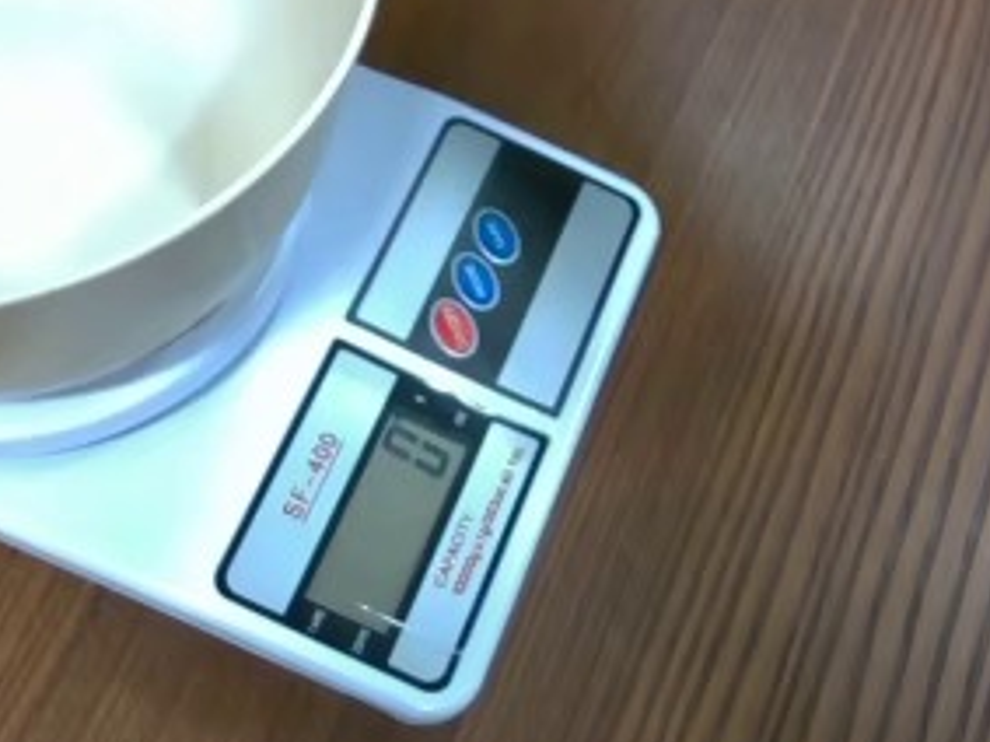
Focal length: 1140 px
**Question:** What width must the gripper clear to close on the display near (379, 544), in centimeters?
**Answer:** I'd put it at 2.0 cm.

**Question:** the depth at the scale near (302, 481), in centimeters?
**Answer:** Somewhere near 25.6 cm.

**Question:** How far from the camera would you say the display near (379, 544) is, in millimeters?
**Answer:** 255 mm from the camera.

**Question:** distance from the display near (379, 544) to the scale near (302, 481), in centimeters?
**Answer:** About 2.2 cm, straight-line.

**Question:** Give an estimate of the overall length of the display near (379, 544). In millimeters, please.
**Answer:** 50 mm end to end.

